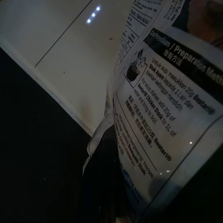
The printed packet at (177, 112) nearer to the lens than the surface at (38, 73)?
yes

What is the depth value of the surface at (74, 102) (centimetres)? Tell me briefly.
In camera coordinates, the surface at (74, 102) has a depth of 69.1 cm.

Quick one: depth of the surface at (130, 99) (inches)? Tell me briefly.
The camera sees the surface at (130, 99) at a depth of 3.0 in.

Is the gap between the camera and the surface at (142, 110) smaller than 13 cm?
yes

